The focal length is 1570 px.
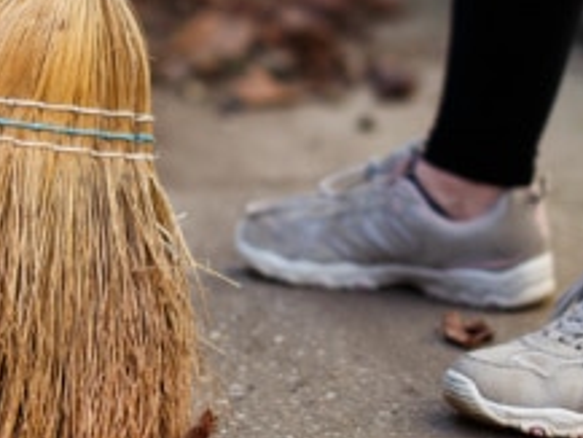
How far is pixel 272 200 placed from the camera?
2.41m

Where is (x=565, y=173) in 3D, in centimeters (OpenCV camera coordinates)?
(47, -8, 277)

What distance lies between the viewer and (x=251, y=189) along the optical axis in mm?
2684

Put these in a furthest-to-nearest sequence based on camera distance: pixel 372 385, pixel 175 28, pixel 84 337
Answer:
1. pixel 175 28
2. pixel 372 385
3. pixel 84 337

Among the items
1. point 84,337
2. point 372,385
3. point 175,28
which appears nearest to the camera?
point 84,337

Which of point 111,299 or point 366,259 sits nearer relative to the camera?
point 111,299

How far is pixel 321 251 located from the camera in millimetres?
2135

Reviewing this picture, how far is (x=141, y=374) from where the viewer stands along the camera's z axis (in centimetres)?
155

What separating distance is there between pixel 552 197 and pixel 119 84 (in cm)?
120

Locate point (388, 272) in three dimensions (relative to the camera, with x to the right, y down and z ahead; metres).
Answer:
(0.13, 0.07, 2.13)

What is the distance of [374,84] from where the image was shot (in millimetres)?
3434

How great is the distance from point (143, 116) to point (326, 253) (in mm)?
582

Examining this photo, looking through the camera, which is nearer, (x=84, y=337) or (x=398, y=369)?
(x=84, y=337)

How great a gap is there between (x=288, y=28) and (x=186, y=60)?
0.93ft

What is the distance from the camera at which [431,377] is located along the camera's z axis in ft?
6.13

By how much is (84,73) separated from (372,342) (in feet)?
1.96

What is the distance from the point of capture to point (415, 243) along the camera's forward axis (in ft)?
6.88

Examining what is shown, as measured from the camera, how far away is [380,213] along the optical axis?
6.93ft

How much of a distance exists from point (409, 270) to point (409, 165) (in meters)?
0.14

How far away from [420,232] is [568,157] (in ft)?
2.85

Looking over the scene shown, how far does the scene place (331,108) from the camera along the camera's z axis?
3286 mm

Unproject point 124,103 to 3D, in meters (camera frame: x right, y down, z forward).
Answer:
(-0.17, -0.12, 1.58)
